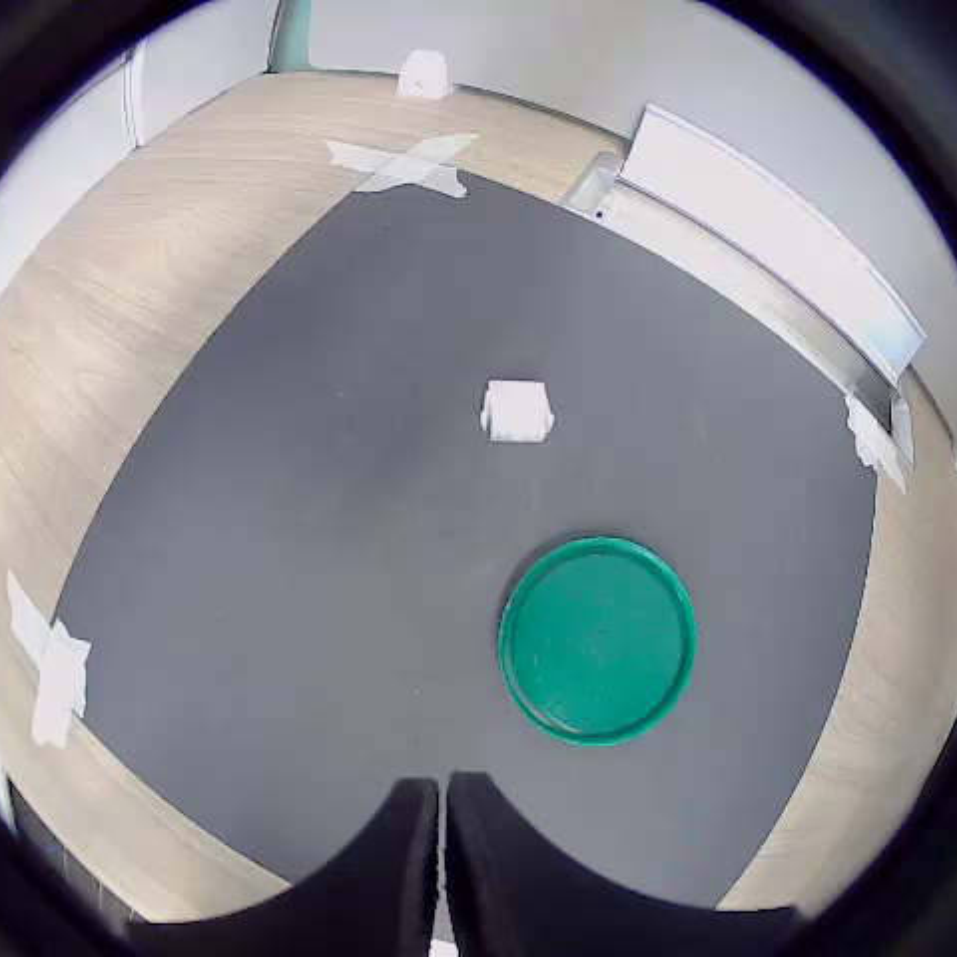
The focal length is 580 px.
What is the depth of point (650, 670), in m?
0.214
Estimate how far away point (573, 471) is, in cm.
24.3
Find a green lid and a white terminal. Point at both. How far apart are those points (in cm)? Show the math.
Green lid: at (595, 640), depth: about 21.7 cm
White terminal: at (515, 413), depth: about 23.8 cm
Offset across the image: about 9.8 cm
Depth offset = 23.8 - 21.7 = 2.1 cm
Distance = sqrt(offset across the image^2 + depth offset^2) = sqrt(9.8^2 + 2.1^2) = 10.0 cm
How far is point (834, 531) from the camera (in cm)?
24.7
